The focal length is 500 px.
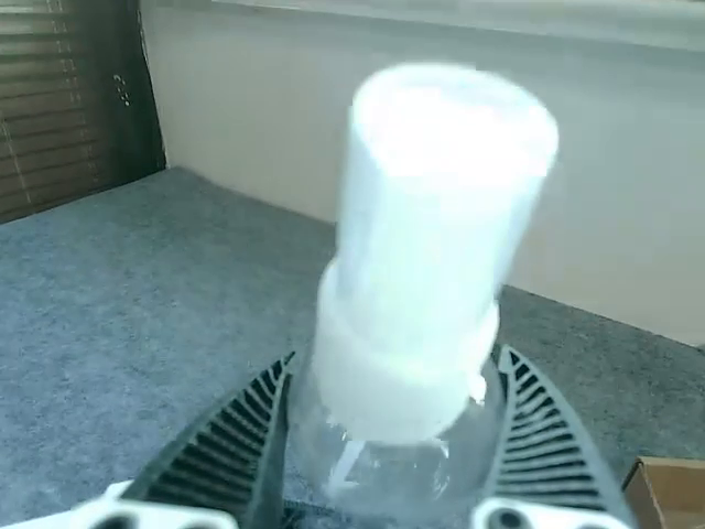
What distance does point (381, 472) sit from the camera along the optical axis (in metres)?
0.102

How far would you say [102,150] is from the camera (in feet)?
2.309

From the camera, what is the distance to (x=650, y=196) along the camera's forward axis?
15.83 inches

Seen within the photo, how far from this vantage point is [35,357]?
0.409 meters

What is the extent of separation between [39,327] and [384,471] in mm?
448

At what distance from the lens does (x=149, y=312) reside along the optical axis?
1.514 ft

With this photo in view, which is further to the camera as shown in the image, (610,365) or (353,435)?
(610,365)

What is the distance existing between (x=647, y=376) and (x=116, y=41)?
0.718 meters

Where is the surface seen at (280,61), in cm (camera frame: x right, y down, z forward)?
(-9.4, -22.6, 55.3)

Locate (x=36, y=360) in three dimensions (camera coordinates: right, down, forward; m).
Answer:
(-0.268, 0.078, 0.407)

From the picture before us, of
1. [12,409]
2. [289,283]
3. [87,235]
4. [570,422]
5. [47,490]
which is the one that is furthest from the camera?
[87,235]

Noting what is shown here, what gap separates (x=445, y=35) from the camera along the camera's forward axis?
43.8 centimetres

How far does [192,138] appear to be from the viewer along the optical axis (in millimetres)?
699

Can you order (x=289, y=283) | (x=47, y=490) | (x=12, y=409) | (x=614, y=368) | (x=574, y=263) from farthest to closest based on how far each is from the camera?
(x=289, y=283)
(x=574, y=263)
(x=614, y=368)
(x=12, y=409)
(x=47, y=490)

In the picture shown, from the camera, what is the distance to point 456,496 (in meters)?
0.103

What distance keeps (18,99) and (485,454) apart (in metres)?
0.713

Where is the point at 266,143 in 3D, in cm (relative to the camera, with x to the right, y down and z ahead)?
(-12.3, -15.1, 62.0)

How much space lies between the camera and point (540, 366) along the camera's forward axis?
411mm

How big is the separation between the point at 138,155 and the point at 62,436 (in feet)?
1.637

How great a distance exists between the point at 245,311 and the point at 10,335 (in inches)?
7.85

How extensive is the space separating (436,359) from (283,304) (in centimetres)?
39.7

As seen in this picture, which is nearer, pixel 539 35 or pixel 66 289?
pixel 539 35

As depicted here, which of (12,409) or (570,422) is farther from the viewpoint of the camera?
(12,409)
